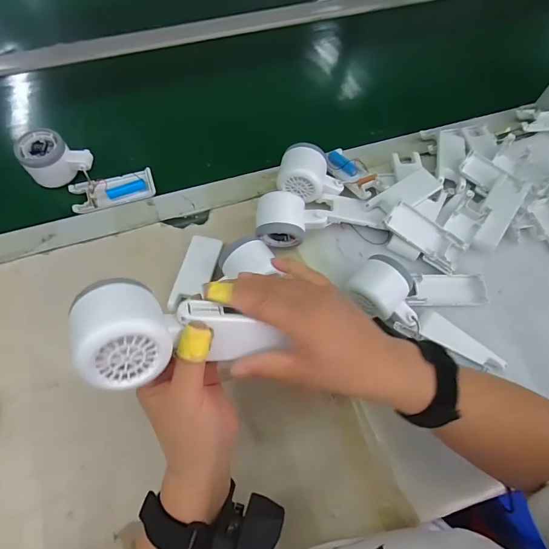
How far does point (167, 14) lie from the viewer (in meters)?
0.859

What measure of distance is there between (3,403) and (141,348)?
271 mm

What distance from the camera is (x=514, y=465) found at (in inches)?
12.05

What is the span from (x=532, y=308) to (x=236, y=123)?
51.6 cm

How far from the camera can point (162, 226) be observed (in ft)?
1.585

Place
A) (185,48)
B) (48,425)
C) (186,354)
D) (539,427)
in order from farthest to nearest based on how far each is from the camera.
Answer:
(185,48)
(48,425)
(539,427)
(186,354)

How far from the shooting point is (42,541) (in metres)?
0.347

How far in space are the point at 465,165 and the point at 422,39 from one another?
622 mm

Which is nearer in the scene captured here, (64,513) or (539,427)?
(539,427)

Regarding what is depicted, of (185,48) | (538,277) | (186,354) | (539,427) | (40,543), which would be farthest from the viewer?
(185,48)

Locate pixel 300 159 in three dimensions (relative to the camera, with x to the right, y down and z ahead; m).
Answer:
(0.031, -0.140, 0.460)

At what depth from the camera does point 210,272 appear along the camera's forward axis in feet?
1.474

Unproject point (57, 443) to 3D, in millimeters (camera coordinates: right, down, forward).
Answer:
(-219, 171, 384)

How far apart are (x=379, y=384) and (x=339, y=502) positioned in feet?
0.499

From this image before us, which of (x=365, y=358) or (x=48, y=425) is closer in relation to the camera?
(x=365, y=358)

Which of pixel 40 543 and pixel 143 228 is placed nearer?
pixel 40 543

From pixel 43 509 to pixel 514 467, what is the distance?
1.374 feet

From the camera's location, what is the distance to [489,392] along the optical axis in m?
0.323

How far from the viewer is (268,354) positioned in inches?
11.08

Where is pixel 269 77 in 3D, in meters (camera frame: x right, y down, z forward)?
(-0.008, -0.319, 0.616)

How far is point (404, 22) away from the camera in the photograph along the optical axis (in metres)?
0.924

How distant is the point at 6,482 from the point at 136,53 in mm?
621

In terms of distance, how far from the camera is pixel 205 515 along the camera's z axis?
274 mm
